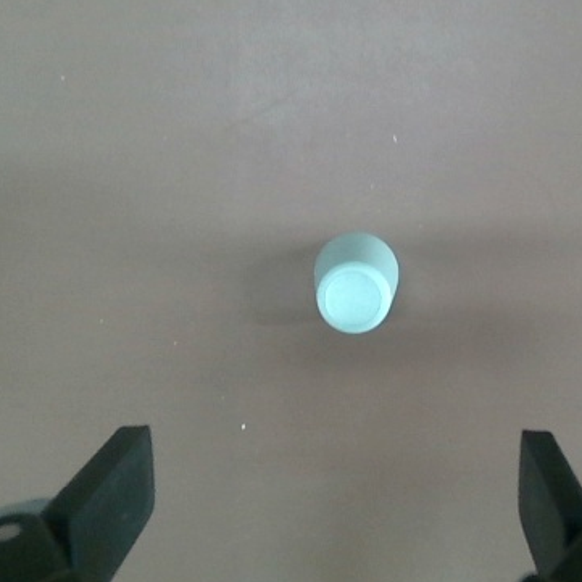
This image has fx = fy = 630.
How far in the gripper's pointing direction does the light blue cup lie beyond the fingertips? Reply in plain English. The remaining forward travel before the fingers are even with the light blue cup is 31.0 cm.
